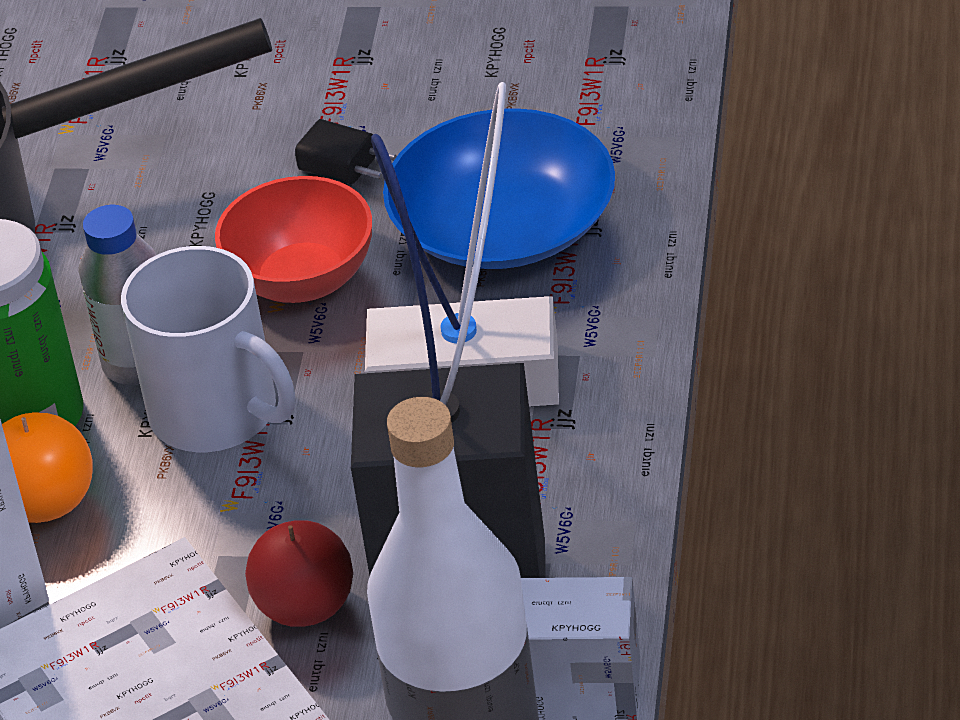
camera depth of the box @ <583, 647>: 1.79 m.
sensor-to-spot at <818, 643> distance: 2.98 m.
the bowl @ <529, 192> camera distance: 2.15 m.
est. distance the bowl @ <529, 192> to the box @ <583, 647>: 0.44 m.
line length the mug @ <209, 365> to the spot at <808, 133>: 1.61 m.
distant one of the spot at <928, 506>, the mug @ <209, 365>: The spot at <928, 506>.
